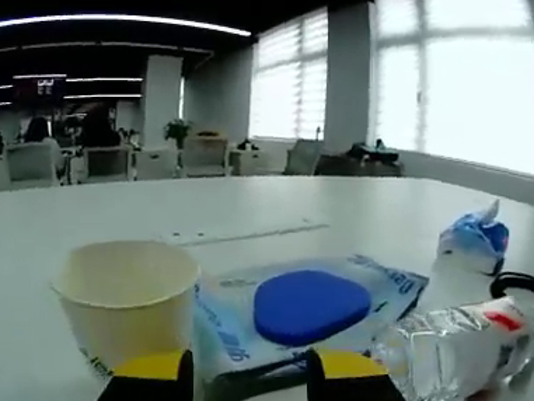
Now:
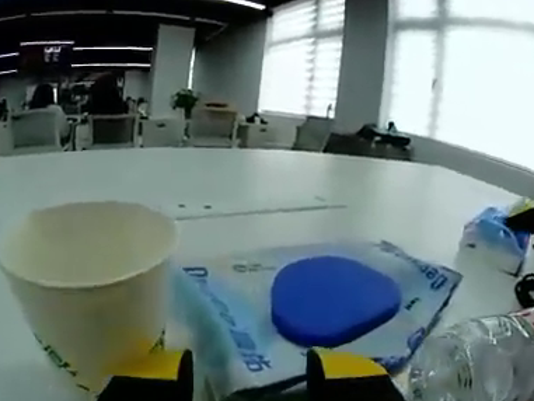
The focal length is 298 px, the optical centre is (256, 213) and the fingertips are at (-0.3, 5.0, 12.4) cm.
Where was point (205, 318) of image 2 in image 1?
[198, 324]
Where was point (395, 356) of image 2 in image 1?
[362, 349]
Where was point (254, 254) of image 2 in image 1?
[239, 272]
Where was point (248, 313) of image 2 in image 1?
[234, 318]
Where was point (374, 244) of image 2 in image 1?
[349, 258]
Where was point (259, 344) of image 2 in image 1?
[242, 342]
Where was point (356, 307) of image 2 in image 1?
[329, 311]
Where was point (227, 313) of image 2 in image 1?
[215, 318]
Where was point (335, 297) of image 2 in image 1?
[311, 304]
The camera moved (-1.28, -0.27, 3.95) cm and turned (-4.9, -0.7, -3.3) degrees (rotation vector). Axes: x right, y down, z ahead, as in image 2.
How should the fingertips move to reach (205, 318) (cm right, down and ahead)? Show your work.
Match in image 1: (198, 324)
Lens distortion: too large to triangulate
Depth by eye: about 16.4 cm
Right of the camera: about -3.0 cm
Down from the camera: about 6.1 cm
Offset = (right, down, depth) - fingertips = (-3.0, 6.1, 16.4) - (-0.3, 5.0, 12.4) = (-2.7, 1.1, 4.0) cm
Between the fingers? no
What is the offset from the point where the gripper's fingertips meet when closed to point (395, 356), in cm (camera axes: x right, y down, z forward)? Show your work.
Match in image 1: (362, 349)
Lens distortion: too large to triangulate
Depth by eye: about 15.0 cm
Right of the camera: about 8.4 cm
Down from the camera: about 8.6 cm
Offset = (right, down, depth) - fingertips = (8.4, 8.6, 15.0) - (-0.3, 5.0, 12.4) = (8.7, 3.6, 2.6) cm
Between the fingers? no
